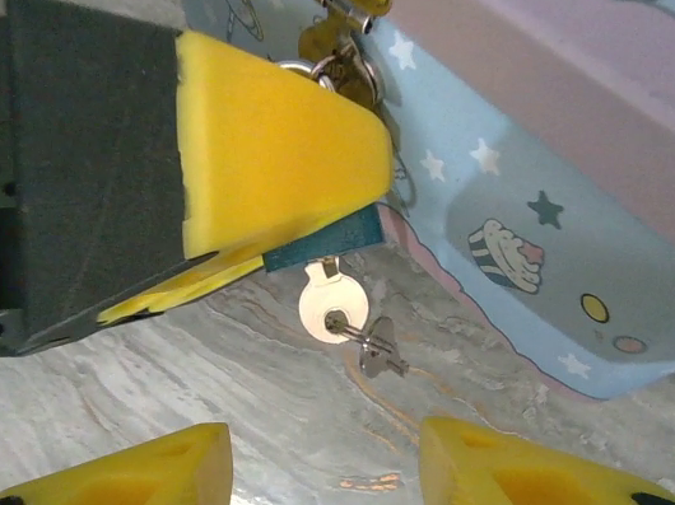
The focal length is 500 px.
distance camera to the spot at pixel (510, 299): 4.3 in
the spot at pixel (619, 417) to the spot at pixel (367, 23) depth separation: 2.8 in
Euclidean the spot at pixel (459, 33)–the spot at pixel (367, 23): 0.8 in
